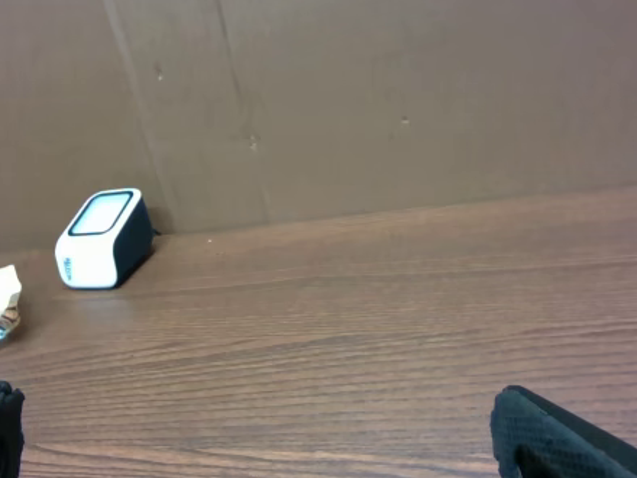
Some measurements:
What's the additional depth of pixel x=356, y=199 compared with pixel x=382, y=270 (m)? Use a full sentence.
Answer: Taking pixel x=382, y=270 as the reference, pixel x=356, y=199 is farther away by 0.130m.
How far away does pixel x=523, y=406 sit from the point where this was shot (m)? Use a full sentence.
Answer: The picture puts pixel x=523, y=406 at a depth of 0.089m.
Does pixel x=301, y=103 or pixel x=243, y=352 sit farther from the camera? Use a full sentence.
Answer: For pixel x=301, y=103 versus pixel x=243, y=352, the deeper object is pixel x=301, y=103.
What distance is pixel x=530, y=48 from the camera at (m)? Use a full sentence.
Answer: In camera coordinates, pixel x=530, y=48 has a depth of 0.528m.
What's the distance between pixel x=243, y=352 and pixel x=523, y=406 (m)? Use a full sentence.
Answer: The direct distance between pixel x=243, y=352 and pixel x=523, y=406 works out to 0.348m.
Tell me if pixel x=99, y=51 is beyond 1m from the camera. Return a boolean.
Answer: false
